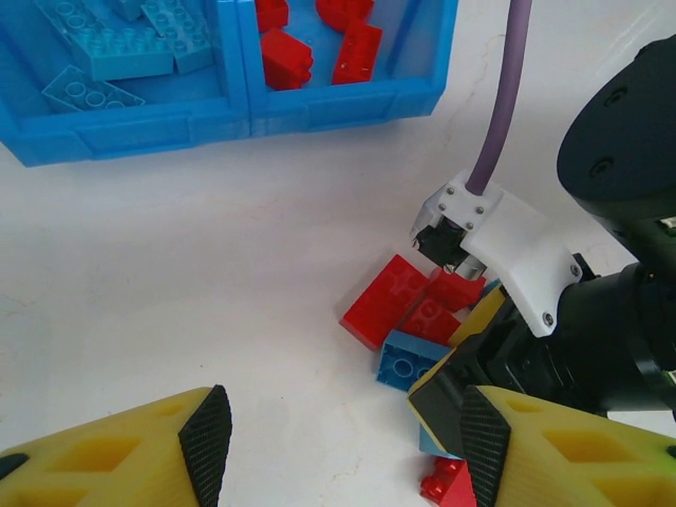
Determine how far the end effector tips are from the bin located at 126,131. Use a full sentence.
The distance from the fingertips to the bin located at 126,131 is 0.256 meters.

